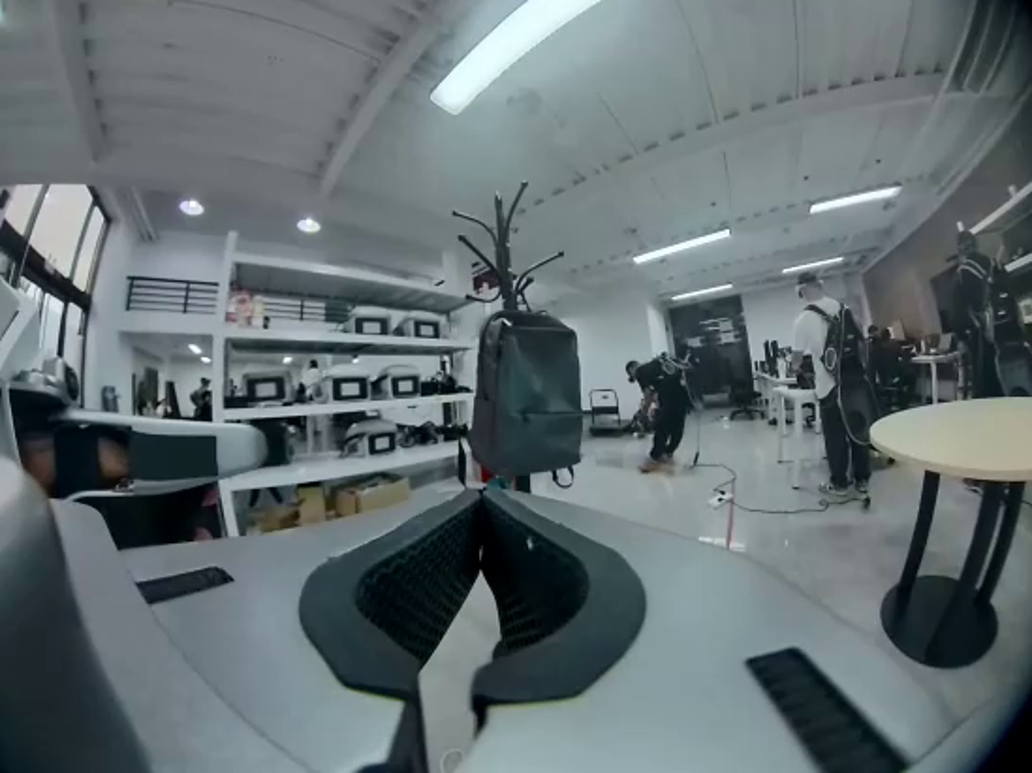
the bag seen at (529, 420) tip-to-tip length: 16.4 inches
